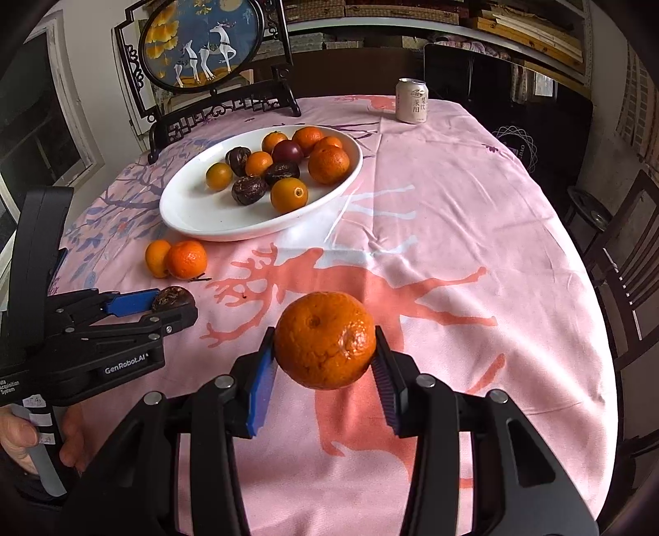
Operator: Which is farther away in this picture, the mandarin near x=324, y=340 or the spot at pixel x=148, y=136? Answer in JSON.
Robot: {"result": "spot at pixel x=148, y=136"}
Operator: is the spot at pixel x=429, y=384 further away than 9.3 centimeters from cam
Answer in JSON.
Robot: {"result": false}
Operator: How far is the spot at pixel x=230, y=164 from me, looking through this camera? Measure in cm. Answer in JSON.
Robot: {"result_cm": 28.8}
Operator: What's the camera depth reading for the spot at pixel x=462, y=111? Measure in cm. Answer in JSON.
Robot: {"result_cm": 47.2}
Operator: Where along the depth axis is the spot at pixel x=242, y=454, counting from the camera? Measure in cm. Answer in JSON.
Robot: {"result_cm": 11.8}
